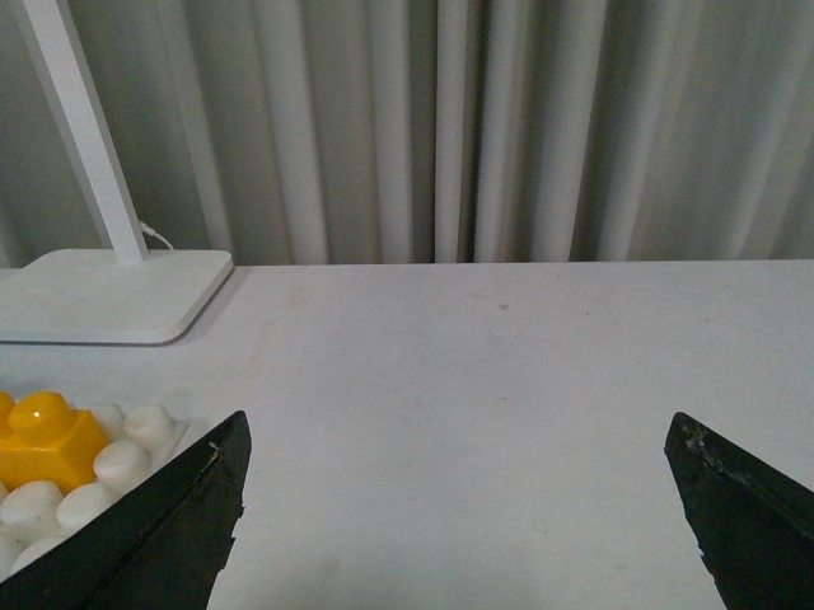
> With depth held fixed, what translation aligns the gripper with the yellow block at (45, 433) in inches?
left: 7.5 in; down: 4.4 in
> Tell me whether the jaws would still fall short of the yellow block at (45, 433) once pushed 7 in along their axis. Write 1 for yes and 0 for no.
0
